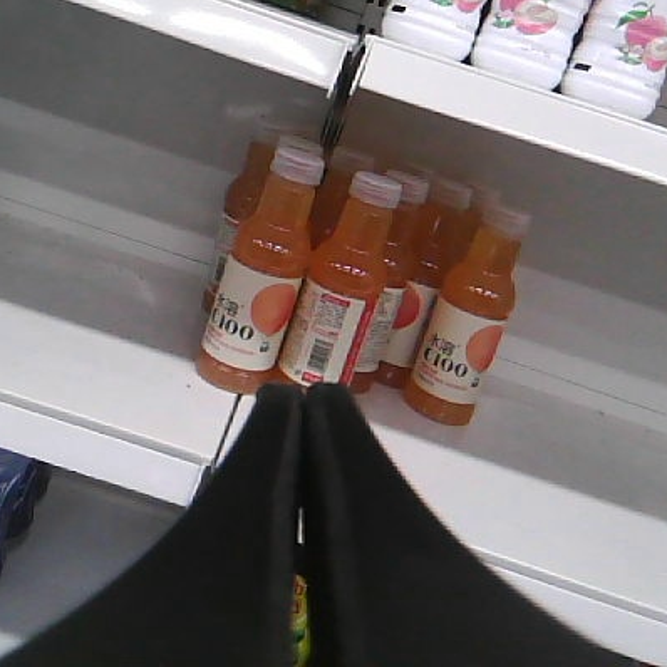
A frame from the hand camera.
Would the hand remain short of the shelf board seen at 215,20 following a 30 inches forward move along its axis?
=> No
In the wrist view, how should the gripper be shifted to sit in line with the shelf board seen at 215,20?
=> 2 inches left, then 1 inch up
